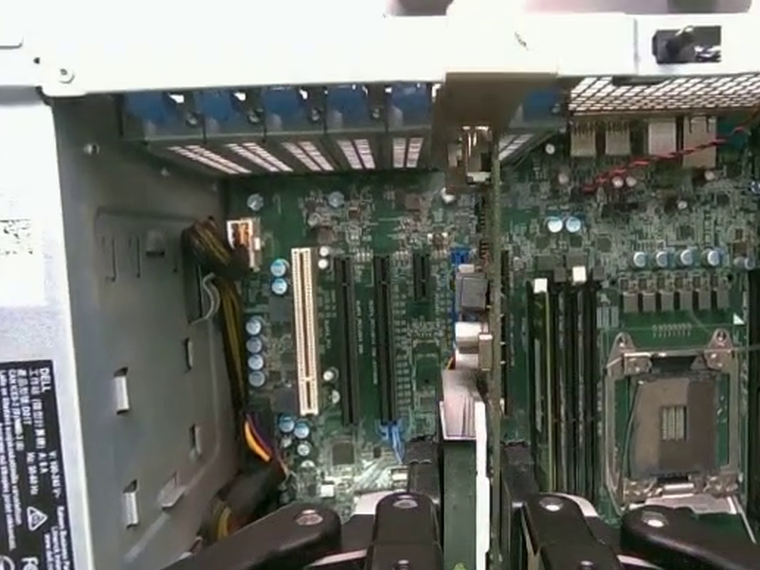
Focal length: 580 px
From this photo, how wide is the CPU socket at <672, 401> in inches? 3.0 inches
What's the range from the camera to the CPU socket at <672, 401> in inches? 12.5 inches
